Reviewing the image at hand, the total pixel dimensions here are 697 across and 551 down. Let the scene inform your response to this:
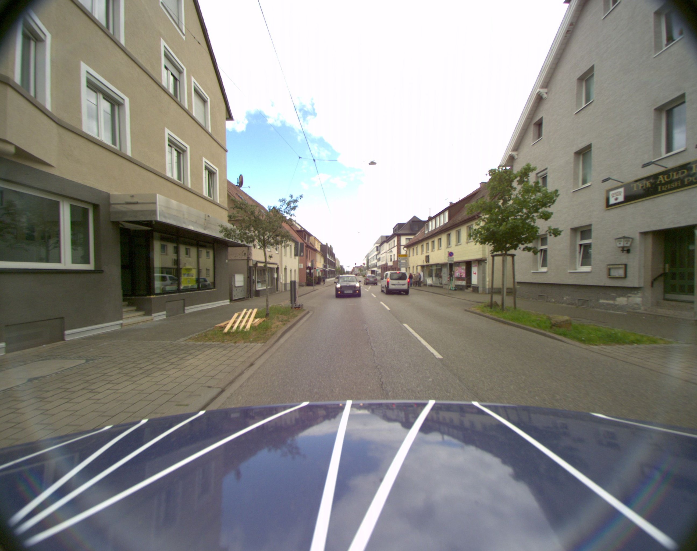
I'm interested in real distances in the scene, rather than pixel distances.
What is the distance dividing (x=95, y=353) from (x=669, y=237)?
1567 cm

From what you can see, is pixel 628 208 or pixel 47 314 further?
pixel 628 208

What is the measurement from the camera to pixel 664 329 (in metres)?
6.65

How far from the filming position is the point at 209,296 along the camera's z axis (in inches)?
429

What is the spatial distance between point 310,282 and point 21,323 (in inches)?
1141

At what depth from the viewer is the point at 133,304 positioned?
771cm

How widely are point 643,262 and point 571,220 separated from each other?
123 inches

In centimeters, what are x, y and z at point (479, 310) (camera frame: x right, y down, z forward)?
(535, 133, 1007)

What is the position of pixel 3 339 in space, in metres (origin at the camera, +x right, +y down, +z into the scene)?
(-6.42, 1.13, 4.54)

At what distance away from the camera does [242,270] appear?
51.0 ft

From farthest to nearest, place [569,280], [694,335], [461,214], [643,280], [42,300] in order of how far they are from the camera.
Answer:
[461,214] → [569,280] → [643,280] → [694,335] → [42,300]

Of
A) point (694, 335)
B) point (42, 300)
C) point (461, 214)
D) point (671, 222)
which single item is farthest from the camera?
point (461, 214)

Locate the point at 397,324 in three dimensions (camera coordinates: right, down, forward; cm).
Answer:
(155, 148, 794)

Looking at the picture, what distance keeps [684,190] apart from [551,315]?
477cm

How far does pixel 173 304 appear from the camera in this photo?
28.7ft

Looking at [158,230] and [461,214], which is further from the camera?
[461,214]

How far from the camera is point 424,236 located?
30992 mm

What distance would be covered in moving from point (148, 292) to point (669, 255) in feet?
53.8

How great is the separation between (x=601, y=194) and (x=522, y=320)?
6.33 meters

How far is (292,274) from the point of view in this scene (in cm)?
2553

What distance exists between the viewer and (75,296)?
18.6 ft

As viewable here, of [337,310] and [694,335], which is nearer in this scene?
[694,335]

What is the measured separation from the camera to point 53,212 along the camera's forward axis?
213 inches
